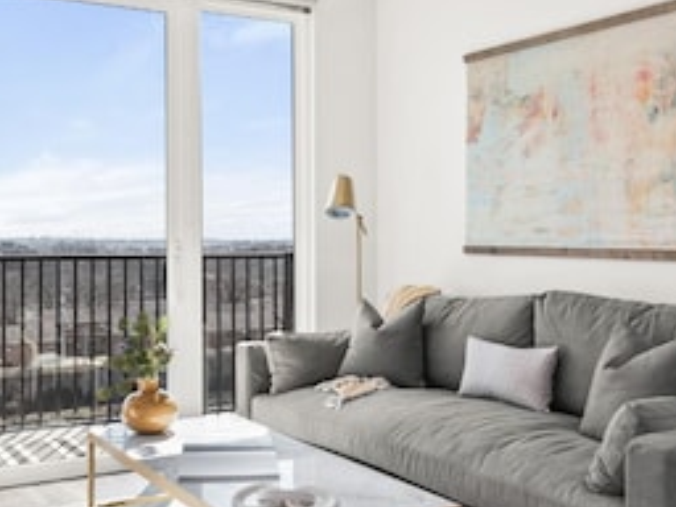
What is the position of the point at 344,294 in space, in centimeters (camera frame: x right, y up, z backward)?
(3, -22, -525)

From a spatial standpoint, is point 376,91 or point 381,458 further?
point 376,91

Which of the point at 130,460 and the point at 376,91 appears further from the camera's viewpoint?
the point at 376,91

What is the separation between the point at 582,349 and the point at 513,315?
0.42 m

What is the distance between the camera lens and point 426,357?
4232 mm

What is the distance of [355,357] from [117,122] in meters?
1.64

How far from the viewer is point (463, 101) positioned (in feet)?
15.3

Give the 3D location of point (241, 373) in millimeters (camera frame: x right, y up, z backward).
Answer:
(-444, -546, -4342)

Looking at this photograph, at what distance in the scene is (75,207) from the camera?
4.51 m

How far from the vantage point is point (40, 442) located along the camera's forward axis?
4.70 meters

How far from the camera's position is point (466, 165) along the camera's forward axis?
466 centimetres

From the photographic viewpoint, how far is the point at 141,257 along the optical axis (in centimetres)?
474

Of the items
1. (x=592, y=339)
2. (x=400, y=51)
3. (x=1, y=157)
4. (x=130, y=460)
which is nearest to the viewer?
(x=130, y=460)

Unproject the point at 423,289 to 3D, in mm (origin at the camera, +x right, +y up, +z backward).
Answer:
(408, -170, -4627)

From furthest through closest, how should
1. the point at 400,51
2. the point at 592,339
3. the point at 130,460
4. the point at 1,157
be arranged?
the point at 400,51 > the point at 1,157 > the point at 592,339 > the point at 130,460

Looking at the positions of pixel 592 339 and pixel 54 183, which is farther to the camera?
pixel 54 183

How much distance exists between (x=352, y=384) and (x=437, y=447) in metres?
0.85

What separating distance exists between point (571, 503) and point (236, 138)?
9.65 ft

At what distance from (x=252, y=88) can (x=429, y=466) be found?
8.48 ft

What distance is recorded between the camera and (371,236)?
5330 mm

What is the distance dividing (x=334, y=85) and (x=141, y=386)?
7.89 ft

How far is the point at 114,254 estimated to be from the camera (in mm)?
4668

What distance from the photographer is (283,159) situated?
5167mm
